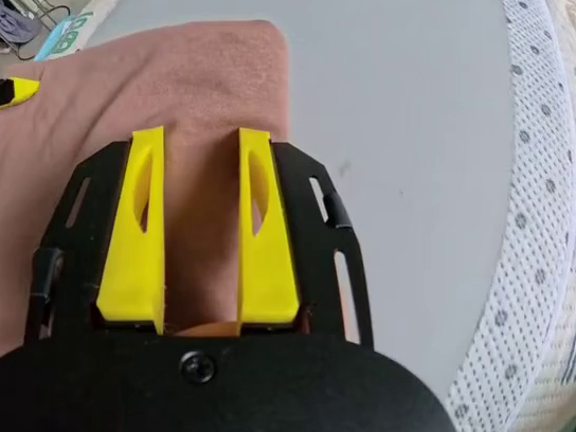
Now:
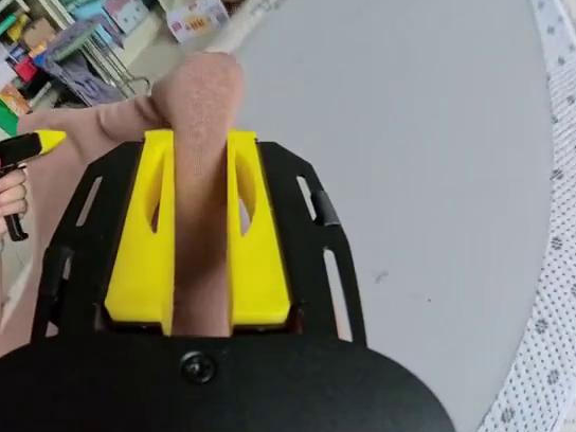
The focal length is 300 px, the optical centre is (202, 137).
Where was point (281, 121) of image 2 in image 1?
[216, 17]
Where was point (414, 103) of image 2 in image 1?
out of view
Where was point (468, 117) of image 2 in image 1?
[416, 11]
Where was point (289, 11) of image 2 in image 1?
out of view
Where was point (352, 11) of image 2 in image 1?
out of view
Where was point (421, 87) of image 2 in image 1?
out of view
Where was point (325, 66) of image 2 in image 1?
out of view
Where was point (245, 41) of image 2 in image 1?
out of view
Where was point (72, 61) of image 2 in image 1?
out of view
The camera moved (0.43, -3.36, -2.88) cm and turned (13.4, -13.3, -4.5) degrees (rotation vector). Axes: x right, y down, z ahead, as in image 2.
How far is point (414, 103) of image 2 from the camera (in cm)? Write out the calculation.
In image 1: out of view, so can't triangulate
Estimated depth ~ 28.2 cm
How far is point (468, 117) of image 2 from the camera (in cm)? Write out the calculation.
In image 1: (416, 11)
Lens distortion: too large to triangulate
Estimated depth ~ 23.6 cm
